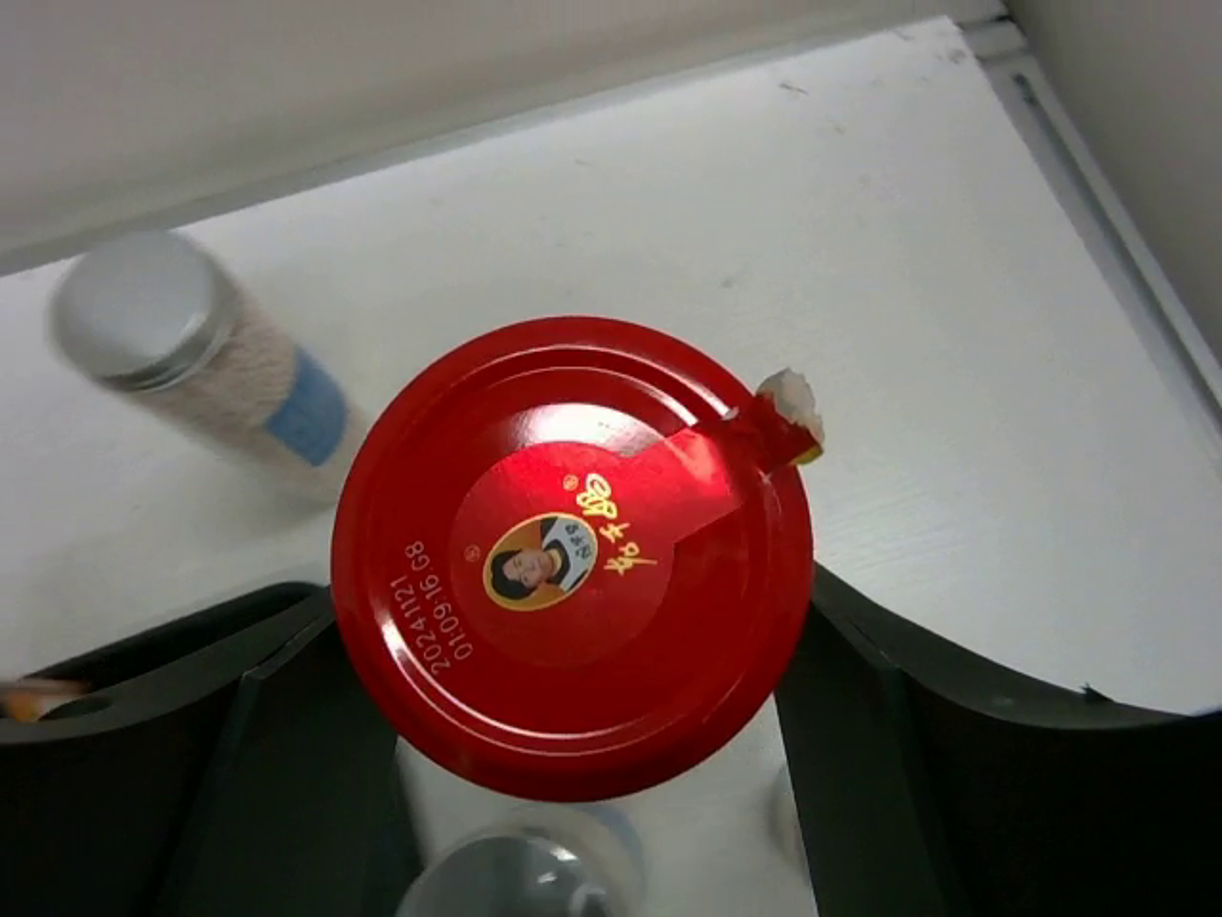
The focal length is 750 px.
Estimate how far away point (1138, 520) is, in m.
0.348
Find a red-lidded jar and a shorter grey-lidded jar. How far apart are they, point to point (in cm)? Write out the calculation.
Red-lidded jar: at (575, 553), depth ≈ 10.0 cm
Shorter grey-lidded jar: at (149, 319), depth ≈ 25.0 cm
Gap across the image ≈ 16.3 cm
Depth gap = 25.0 - 10.0 = 15.0 cm
Total distance = √(gap across the image² + depth gap²) = √(16.3² + 15.0²) = 22.2 cm
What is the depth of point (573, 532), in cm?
10.0
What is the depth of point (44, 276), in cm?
44.7
